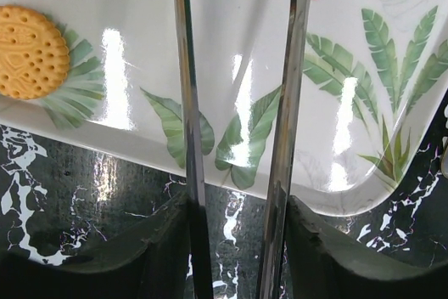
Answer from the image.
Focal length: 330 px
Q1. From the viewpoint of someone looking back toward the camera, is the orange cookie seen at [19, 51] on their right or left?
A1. Right

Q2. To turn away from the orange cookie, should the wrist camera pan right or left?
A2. Right

